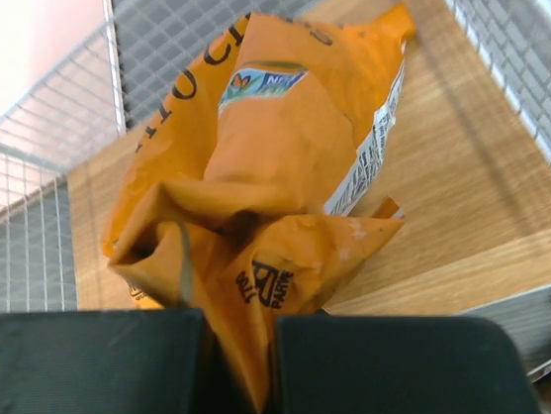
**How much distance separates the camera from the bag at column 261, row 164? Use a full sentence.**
Measured from the camera, the bag at column 261, row 164 is 10.3 centimeters away.

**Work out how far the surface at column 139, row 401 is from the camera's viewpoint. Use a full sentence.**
Seen from the camera, the surface at column 139, row 401 lies at a depth of 3.4 centimeters.

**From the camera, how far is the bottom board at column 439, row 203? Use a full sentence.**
The distance between the camera and the bottom board at column 439, row 203 comes out to 17.6 centimeters.

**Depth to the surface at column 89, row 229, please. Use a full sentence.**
The estimated depth of the surface at column 89, row 229 from the camera is 28.4 centimeters.

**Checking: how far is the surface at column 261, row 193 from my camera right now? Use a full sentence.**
As far as I can tell, the surface at column 261, row 193 is 9.6 centimeters from the camera.

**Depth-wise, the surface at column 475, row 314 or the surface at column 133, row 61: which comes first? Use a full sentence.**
The nearer to the camera, of the surface at column 475, row 314 and the surface at column 133, row 61, is the surface at column 475, row 314.

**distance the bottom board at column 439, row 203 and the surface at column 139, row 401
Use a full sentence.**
Measured in 3D, the distance from the bottom board at column 439, row 203 to the surface at column 139, row 401 is 16.7 centimeters.

